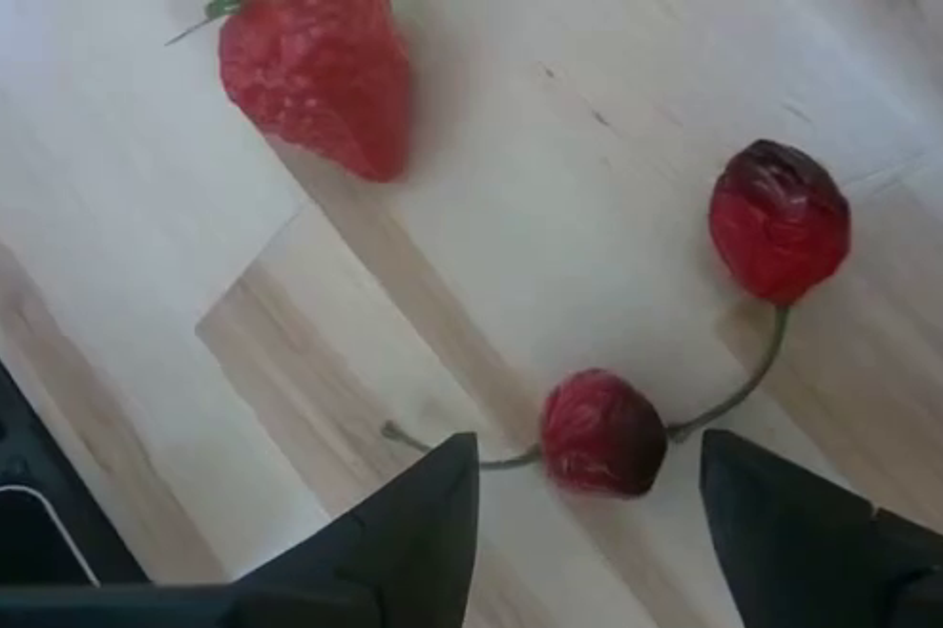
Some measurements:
If the photo is cropped starting at the lower edge, would the small red toy cherry at pixel [600, 422] be removed before the small red fruit at pixel [315, 69]?
yes
Would a sideways shift to the camera's right take the gripper away from or toward the small red fruit at pixel [315, 69]?
away from
Which of the small red toy cherry at pixel [600, 422] or the small red fruit at pixel [315, 69] does not have the other one to its right, from the camera's view?
the small red toy cherry
